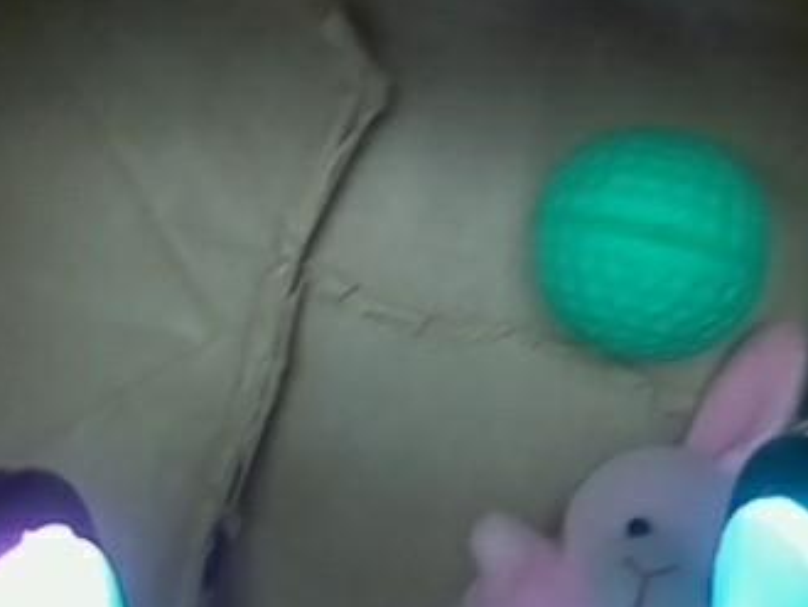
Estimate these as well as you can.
### Would the green ball be cut away before the middle if you cropped the photo bit by bit from its left side?
no

### Suppose the picture is shown in a mirror. Does the green ball then appear on the right?
no

